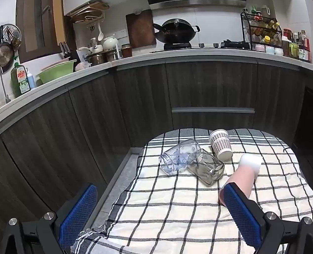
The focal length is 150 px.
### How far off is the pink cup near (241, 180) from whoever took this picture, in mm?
About 297 mm

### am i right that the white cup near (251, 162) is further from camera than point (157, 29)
No

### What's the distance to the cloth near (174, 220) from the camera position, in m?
About 0.301 m

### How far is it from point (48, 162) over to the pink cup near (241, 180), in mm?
About 689 mm

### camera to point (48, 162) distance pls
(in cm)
About 51.1 cm

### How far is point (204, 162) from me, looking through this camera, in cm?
About 43.0 cm

